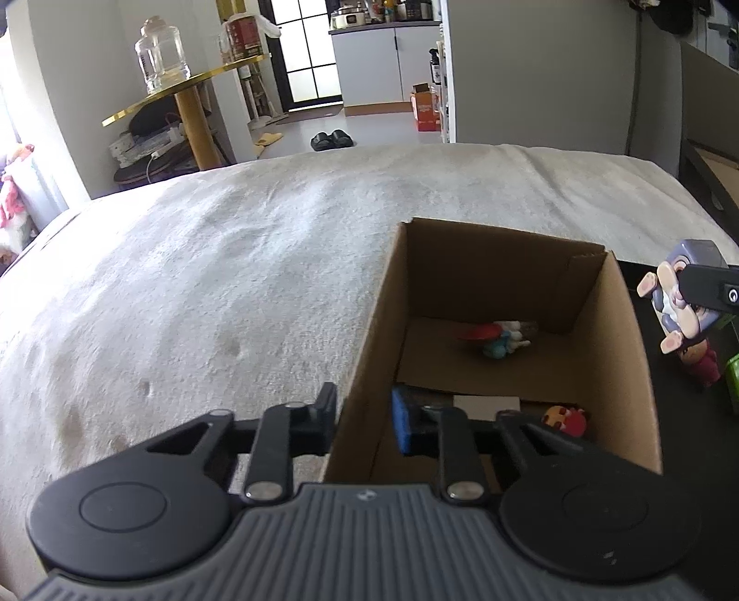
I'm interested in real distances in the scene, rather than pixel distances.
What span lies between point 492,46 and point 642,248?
1.230 meters

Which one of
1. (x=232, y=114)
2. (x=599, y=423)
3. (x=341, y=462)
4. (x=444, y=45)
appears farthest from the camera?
(x=232, y=114)

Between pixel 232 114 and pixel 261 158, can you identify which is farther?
pixel 261 158

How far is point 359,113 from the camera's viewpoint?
2.398 metres

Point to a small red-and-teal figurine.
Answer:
(499, 340)

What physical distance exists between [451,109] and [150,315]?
4.828 ft

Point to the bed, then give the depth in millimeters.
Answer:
(208, 286), 374 millimeters

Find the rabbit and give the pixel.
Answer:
[668, 301]

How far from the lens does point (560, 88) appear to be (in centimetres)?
108.6

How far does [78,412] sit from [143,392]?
0.106m

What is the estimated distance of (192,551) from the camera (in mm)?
40

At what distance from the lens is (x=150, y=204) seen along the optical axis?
64.1cm

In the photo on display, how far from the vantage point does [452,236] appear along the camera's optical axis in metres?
0.220

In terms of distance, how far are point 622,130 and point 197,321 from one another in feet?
6.011

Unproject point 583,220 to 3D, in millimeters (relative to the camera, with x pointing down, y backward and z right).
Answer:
(-119, -386, 298)

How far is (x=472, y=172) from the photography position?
513 millimetres

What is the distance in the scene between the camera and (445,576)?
0.127 ft

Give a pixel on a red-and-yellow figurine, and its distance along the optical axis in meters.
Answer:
[566, 418], 0.170 meters

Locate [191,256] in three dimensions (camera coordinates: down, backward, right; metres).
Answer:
(-0.073, -0.440, -0.244)

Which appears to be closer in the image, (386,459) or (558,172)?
(386,459)

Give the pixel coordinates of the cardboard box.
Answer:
(369, 333)

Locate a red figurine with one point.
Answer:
(702, 365)

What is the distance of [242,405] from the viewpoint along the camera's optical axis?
9.89 inches
